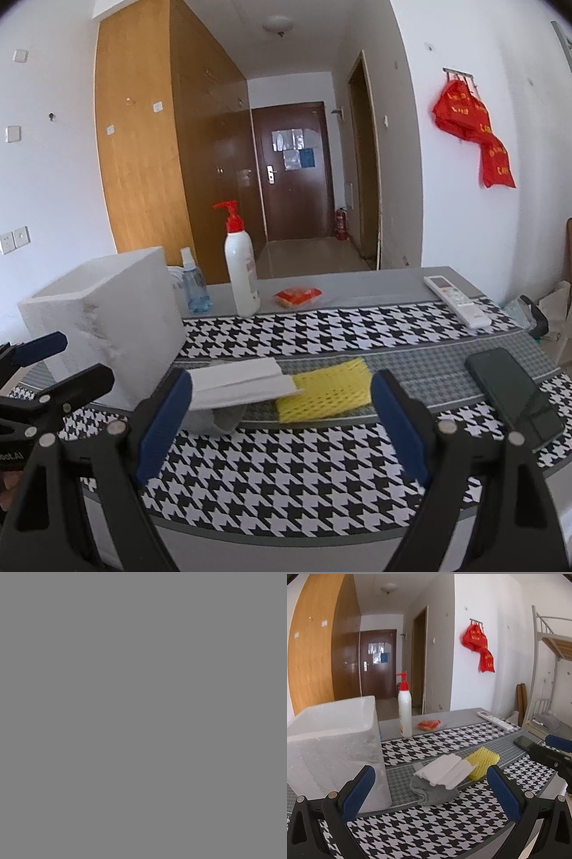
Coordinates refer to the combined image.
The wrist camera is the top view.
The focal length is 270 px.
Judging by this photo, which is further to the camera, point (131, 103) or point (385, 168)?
point (385, 168)

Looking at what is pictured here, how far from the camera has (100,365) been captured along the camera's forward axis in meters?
0.12

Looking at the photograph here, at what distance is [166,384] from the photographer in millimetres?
92

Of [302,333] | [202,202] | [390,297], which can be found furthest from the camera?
[202,202]

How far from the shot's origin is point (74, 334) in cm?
21.6

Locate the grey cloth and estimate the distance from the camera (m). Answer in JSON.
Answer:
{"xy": [216, 419], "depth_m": 0.240}

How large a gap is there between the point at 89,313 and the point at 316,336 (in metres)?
0.29

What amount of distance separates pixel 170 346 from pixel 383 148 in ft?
6.06

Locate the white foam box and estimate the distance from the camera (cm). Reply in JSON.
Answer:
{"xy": [104, 326], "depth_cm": 22.2}

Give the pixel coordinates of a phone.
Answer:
(514, 399)

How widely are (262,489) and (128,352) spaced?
0.646 feet

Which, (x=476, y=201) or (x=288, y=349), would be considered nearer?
(x=288, y=349)

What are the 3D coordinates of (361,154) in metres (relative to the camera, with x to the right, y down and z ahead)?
(0.738, -1.293, 2.346)

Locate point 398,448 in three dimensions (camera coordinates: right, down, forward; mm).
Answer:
(39, 55, 74)

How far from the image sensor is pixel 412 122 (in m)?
1.06

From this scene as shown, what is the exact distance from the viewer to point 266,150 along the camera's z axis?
132.15 inches

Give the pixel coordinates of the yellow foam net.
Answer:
(327, 390)

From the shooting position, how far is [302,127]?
10.501 feet

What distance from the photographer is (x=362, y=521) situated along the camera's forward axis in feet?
0.45

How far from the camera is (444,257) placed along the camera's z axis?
4.097 feet

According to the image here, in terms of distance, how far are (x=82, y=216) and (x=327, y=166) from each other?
307.5 centimetres

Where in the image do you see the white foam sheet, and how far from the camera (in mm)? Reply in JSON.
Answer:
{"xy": [236, 380], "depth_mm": 255}
